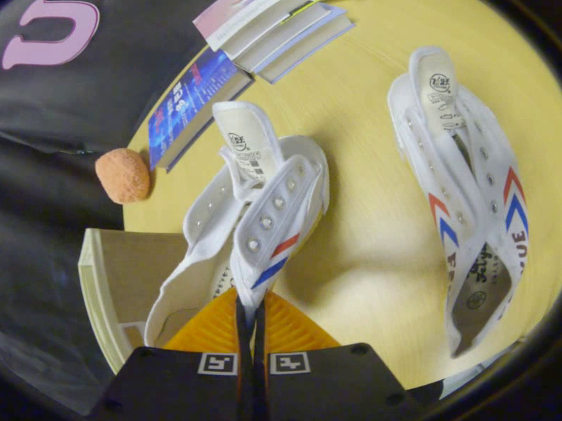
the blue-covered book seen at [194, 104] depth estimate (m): 0.328
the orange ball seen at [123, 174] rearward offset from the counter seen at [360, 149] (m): 0.186
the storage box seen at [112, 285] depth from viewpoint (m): 0.161
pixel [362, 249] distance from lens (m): 0.213
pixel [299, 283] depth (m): 0.250
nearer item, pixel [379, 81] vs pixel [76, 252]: pixel [379, 81]
